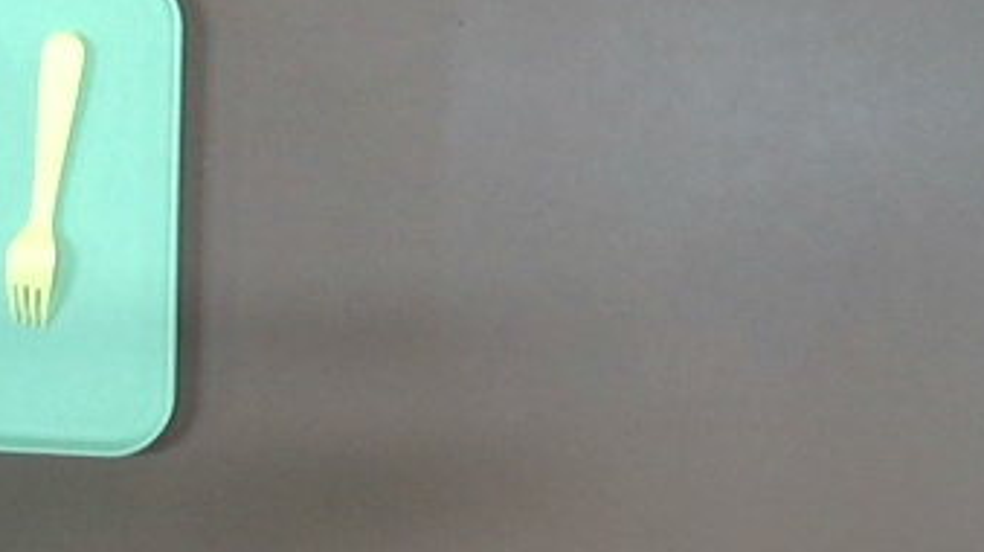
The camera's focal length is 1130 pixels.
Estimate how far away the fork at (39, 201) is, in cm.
60.5
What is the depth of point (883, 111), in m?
0.613
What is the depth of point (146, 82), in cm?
59.5
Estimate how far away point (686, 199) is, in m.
0.615
